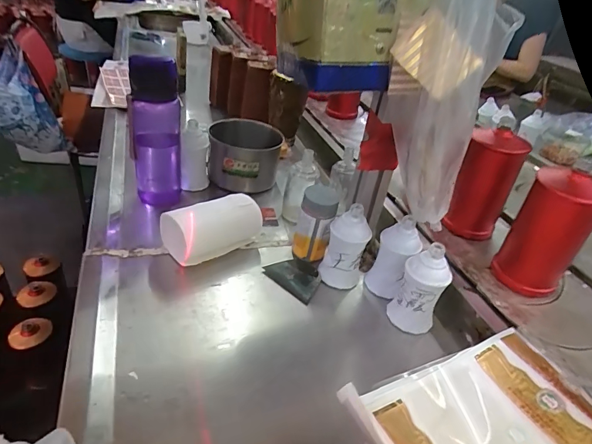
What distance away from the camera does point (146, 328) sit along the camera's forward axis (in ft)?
1.47

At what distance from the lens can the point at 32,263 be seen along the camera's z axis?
1052mm

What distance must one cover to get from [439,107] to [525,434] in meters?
0.32

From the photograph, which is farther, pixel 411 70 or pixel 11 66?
pixel 11 66

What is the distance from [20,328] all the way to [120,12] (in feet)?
5.12

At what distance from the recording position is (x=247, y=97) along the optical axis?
1006 millimetres

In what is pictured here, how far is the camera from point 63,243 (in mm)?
1322

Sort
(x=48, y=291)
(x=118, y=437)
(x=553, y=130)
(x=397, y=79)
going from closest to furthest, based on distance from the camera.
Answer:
1. (x=118, y=437)
2. (x=397, y=79)
3. (x=48, y=291)
4. (x=553, y=130)

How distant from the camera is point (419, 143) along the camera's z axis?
438 millimetres

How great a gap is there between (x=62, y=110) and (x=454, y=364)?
1.51 meters

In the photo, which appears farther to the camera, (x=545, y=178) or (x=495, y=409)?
(x=545, y=178)

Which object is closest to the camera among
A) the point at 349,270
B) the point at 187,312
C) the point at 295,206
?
the point at 187,312

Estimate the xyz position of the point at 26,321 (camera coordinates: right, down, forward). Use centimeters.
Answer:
(-61.2, 22.6, 90.1)

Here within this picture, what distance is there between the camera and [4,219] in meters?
1.38

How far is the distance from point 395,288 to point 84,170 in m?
1.76

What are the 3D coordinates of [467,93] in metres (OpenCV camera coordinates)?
(0.173, -0.130, 0.400)

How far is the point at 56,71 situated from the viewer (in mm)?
1403

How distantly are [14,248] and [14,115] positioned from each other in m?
0.52

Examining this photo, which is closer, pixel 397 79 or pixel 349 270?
pixel 397 79

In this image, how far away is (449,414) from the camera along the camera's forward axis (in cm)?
35.4

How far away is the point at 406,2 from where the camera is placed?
1.289 feet

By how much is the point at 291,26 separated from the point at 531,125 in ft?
2.89

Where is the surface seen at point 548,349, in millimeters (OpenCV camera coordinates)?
(305, 154, 478)
